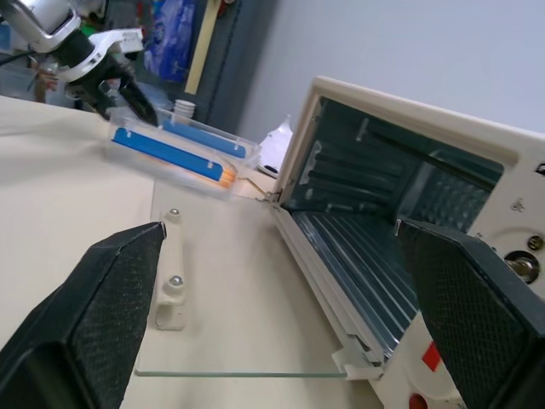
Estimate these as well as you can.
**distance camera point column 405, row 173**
Point column 405, row 173 sits about 47.5 centimeters away.

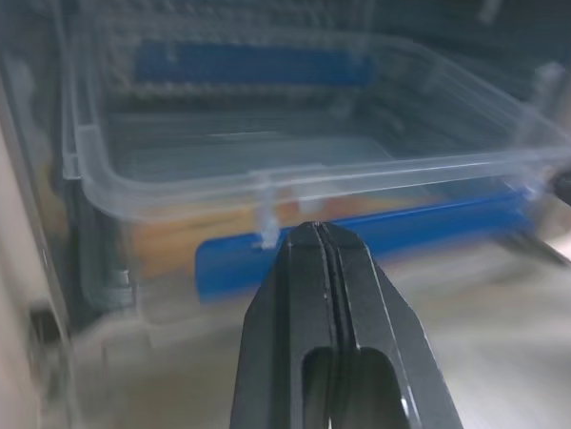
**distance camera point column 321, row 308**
Point column 321, row 308 sits about 6.4 centimeters away.

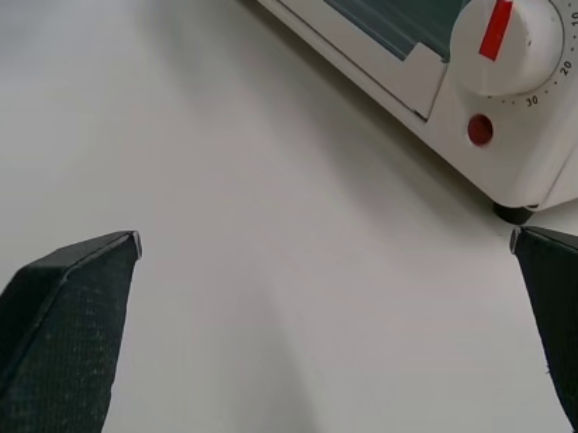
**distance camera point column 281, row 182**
Point column 281, row 182 sits about 26.2 centimeters away.

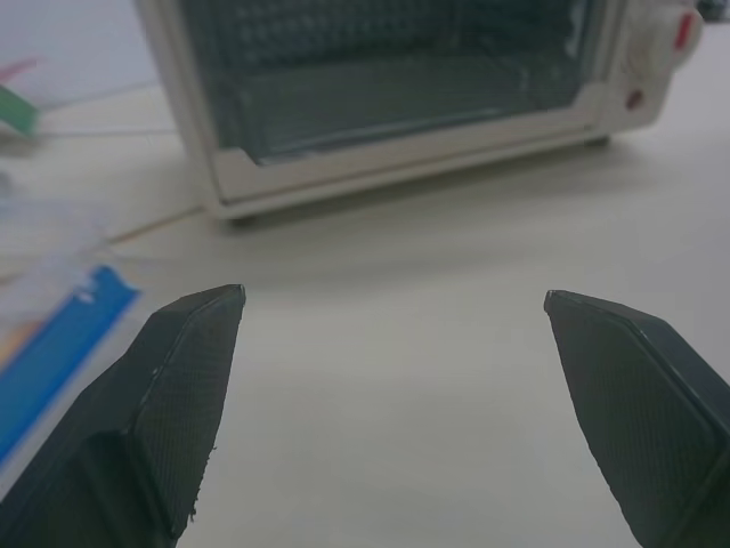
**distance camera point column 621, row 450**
Point column 621, row 450 sits about 7.4 centimeters away.

